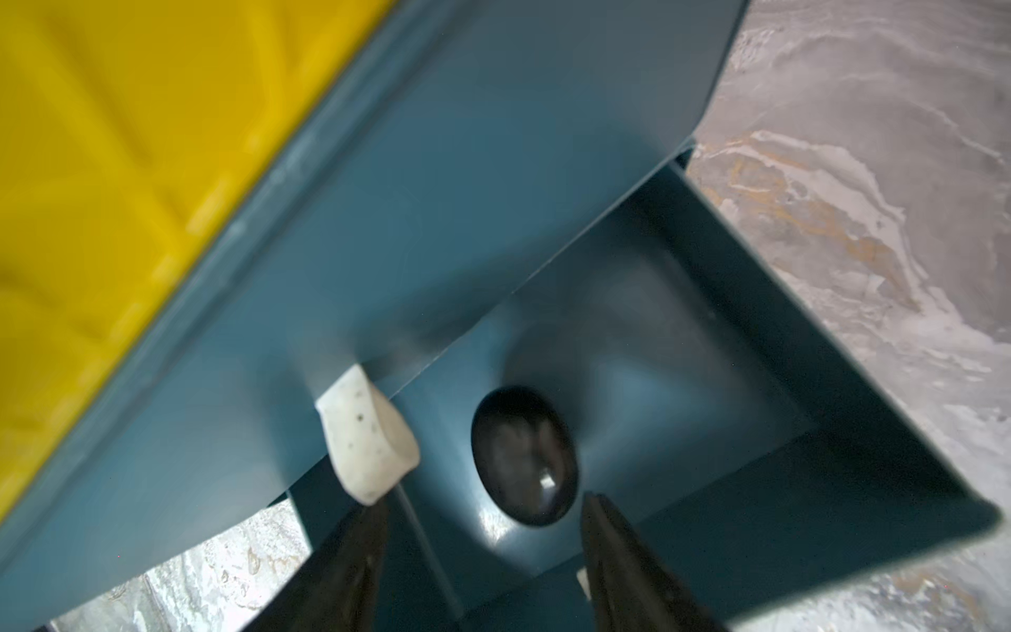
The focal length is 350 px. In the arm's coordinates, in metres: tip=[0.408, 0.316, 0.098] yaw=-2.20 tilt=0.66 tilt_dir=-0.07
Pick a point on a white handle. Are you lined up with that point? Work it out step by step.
White handle: pixel (367, 441)
Where the gripper would land if lowered straight down: (533, 461)
Offset right in the image ≈ -0.010 m
Offset up in the image ≈ 0.025 m
Image right, in the arm's axes = (cos(yaw), sin(yaw)) = (cos(-2.20), sin(-2.20)) = (-0.589, -0.808)
Image up, in the arm's axes = (-sin(yaw), cos(yaw)) = (0.808, -0.589)
Move = offset right × image right + offset up × image up = -0.010 × (-0.589, -0.808) + 0.025 × (0.808, -0.589) = (0.026, -0.007) m
New position = tip + move = (0.408, 0.316) + (0.026, -0.007) = (0.434, 0.309) m
Length of the move = √(0.026² + (-0.007)²) = 0.027 m
Lined up (within 0.02 m)? 0.027 ≥ 0.02, so no
